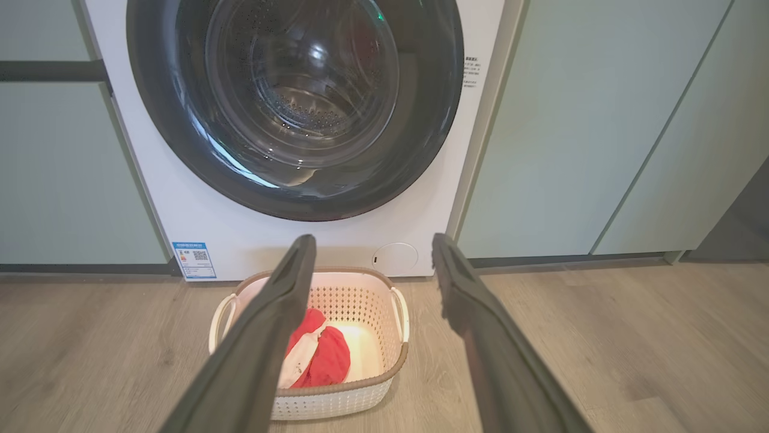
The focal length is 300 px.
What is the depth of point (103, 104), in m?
0.45
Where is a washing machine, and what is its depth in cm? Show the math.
Pixel: (297, 101)
Endpoints: (128, 140), (468, 140)
Apparent size = 468 - 128 = 340 px
Real size: about 59.5 cm
Depth = focal length * real size / apparent size = 300 * 59.5 / 340 = 52.5 cm
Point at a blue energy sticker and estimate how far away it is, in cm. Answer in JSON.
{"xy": [193, 256], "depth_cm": 64.0}
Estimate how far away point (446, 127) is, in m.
0.49
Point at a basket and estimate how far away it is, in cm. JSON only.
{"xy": [358, 301], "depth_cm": 62.0}
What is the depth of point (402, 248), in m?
0.70
